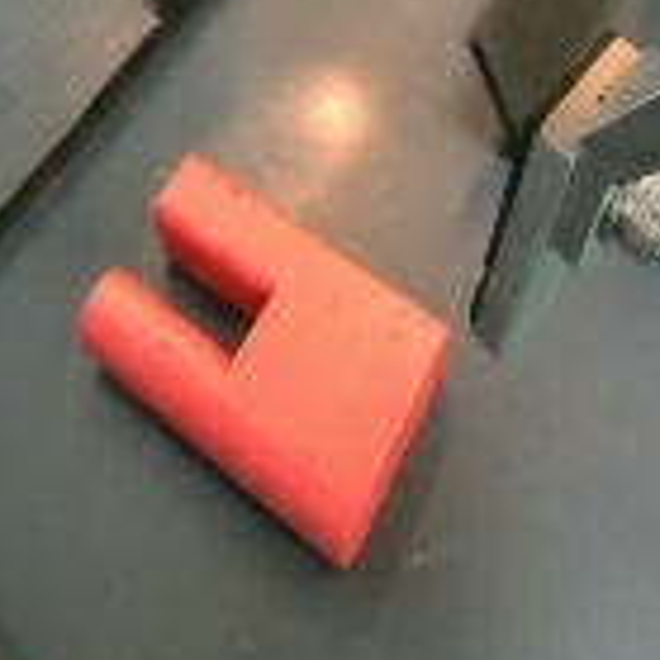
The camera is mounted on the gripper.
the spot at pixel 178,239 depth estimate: 0.246 m
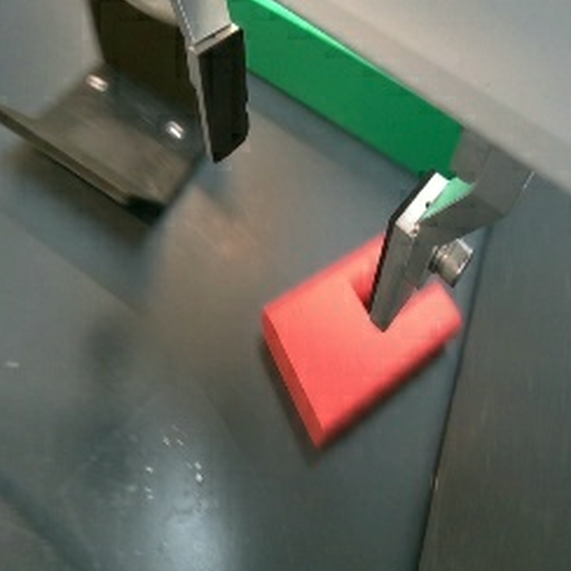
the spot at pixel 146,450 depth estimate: 0.187 m
